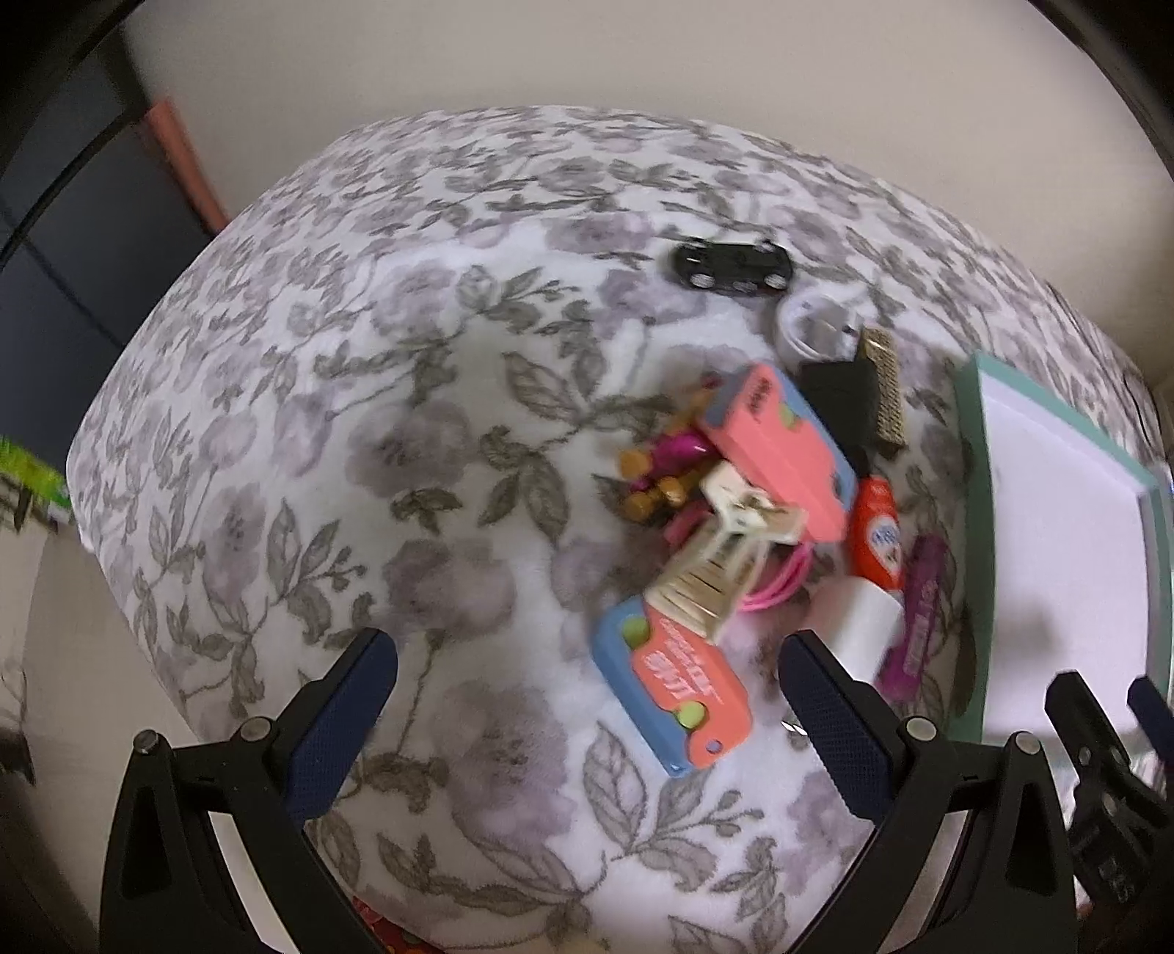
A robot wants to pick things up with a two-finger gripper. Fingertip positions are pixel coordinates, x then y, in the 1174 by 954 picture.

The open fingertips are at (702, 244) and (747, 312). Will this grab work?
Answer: Yes

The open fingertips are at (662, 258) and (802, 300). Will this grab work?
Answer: Yes

